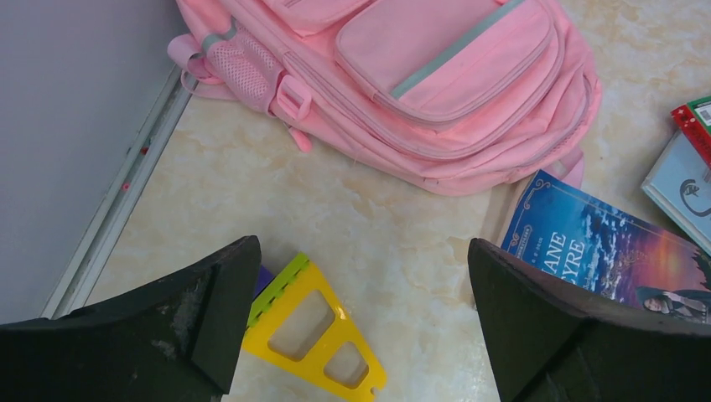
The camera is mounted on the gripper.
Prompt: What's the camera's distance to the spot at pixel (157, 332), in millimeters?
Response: 77 millimeters

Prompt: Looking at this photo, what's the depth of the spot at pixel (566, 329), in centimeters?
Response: 7.6 centimeters

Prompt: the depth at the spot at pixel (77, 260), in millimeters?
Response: 337 millimeters

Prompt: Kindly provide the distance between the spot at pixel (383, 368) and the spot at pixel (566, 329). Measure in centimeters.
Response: 28.9 centimeters

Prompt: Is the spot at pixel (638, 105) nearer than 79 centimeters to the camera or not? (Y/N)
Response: Y

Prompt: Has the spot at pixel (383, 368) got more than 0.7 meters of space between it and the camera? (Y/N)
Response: N

